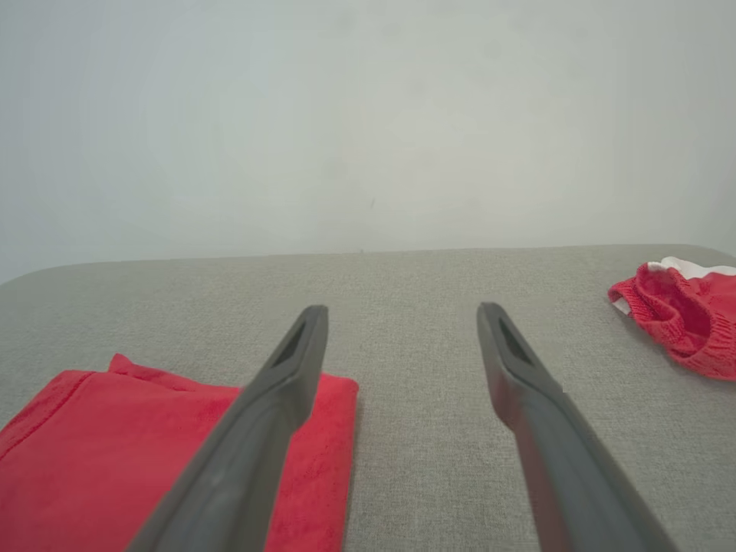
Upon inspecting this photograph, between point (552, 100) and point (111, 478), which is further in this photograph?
point (552, 100)

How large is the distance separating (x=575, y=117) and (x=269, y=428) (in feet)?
1.702

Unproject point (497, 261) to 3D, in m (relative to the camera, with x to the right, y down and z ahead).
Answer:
(0.141, -0.016, 0.400)

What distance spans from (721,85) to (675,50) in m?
0.081

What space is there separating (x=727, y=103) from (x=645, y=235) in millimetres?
192

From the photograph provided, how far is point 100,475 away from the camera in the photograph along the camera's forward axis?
0.664ft

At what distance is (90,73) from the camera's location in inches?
19.75

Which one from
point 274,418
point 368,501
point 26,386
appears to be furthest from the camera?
point 26,386

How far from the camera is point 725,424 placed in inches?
7.90

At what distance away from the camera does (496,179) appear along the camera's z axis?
0.488 meters

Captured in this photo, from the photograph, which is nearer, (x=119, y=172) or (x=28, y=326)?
(x=28, y=326)

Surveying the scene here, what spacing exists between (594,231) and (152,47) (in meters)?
0.622

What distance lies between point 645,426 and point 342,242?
16.72 inches

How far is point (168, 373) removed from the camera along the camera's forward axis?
0.277 m

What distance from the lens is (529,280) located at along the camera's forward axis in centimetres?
35.5

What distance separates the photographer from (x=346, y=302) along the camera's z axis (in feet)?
1.163

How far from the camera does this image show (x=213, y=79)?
483mm

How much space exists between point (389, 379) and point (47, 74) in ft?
1.961

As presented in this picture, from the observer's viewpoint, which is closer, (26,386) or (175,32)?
(26,386)

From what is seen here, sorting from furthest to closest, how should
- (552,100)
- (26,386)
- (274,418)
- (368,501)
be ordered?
(552,100)
(26,386)
(368,501)
(274,418)

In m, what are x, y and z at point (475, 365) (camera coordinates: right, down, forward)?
(0.077, 0.064, 0.263)

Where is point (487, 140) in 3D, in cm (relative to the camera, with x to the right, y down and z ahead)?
(15.3, -17.4, 46.9)

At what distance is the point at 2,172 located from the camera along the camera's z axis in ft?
1.915
